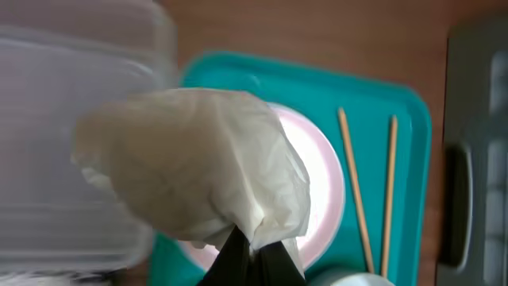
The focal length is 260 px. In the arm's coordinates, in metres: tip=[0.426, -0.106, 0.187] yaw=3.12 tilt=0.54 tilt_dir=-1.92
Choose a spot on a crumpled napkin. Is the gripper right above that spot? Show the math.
Crumpled napkin: pixel (190, 175)
Where the gripper would land: (221, 183)
Offset right in the picture ≈ -0.023 m
Offset up in the picture ≈ 0.021 m
Picture right, in the arm's axes = (cos(yaw), sin(yaw)) = (cos(3.12), sin(3.12)) = (-1.000, 0.022)
Picture up, in the arm's axes = (-sin(yaw), cos(yaw)) = (-0.022, -1.000)
Move = offset right × picture right + offset up × picture up = -0.023 × (-1.000, 0.022) + 0.021 × (-0.022, -1.000) = (0.023, -0.022) m
Goal = tip + move = (0.426, -0.106) + (0.023, -0.022) = (0.449, -0.128) m
Distance to move = √(0.023² + (-0.022)²) = 0.032 m
Lined up (within 0.02 m)? 0.032 ≥ 0.02, so no
